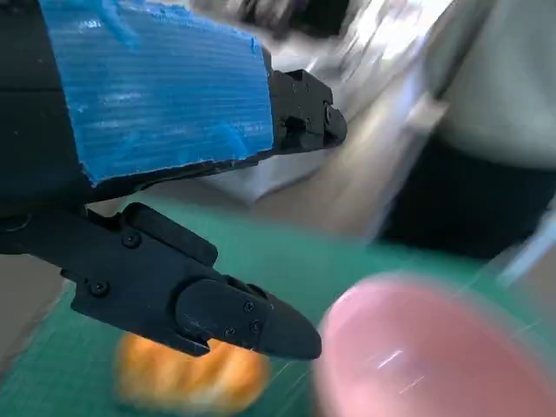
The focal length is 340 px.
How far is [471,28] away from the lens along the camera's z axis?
58.3cm

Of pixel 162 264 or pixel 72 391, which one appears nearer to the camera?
pixel 162 264

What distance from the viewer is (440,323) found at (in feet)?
1.07

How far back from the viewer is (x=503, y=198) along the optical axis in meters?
0.67

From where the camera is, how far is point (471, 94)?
2.023 ft

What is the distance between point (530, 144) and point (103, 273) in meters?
0.73

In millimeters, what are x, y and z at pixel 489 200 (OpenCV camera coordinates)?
(426, -21, 678)

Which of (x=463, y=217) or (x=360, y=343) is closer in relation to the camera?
(x=360, y=343)

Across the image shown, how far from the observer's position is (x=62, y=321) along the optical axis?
0.961ft

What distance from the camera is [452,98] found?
2.113 feet

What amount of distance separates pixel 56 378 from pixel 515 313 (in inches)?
22.13

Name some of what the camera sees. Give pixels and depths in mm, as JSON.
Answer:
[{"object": "bowl", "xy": [434, 347], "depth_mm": 325}]

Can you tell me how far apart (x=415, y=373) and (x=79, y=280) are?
336mm

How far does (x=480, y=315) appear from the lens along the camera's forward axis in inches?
12.32

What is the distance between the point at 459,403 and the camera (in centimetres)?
29.6

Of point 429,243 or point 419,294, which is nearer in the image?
point 419,294

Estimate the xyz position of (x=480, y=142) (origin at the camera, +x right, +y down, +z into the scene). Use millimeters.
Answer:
(384, -130, 637)

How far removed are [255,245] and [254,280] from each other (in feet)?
0.20
